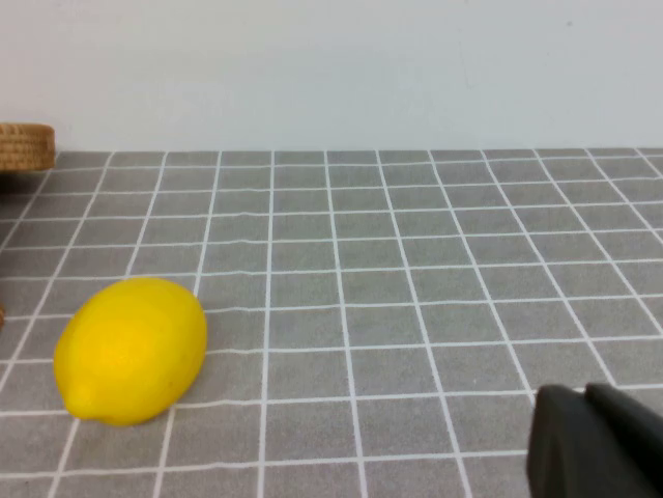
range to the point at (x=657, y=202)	57.7 centimetres.
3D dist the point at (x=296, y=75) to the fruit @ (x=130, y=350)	34.4 centimetres.
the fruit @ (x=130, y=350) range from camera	31.0 centimetres.
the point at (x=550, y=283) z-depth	47.7 centimetres.
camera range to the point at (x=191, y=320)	34.1 centimetres.
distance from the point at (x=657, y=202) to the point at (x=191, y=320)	44.9 centimetres.
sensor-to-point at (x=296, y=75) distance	57.1 centimetres.
